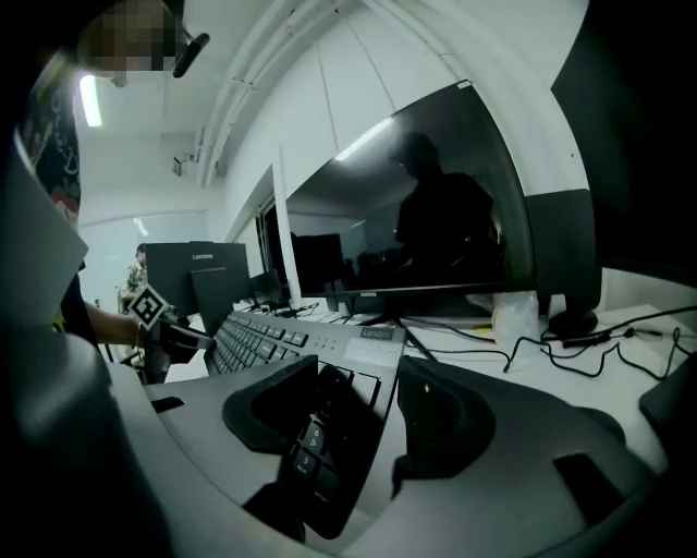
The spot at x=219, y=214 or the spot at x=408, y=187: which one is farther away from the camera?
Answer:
the spot at x=219, y=214
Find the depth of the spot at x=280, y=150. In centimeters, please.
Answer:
roughly 91.5 cm
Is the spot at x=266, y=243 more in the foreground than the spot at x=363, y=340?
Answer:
no
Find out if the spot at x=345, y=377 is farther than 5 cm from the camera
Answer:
yes
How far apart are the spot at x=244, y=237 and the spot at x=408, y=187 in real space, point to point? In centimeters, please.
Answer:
roughly 241.8 cm
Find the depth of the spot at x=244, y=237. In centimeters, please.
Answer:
roughly 199.9 cm
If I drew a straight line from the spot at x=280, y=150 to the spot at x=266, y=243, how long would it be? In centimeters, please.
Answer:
roughly 100.3 cm
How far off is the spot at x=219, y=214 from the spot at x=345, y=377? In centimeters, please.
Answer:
roughly 347.1 cm
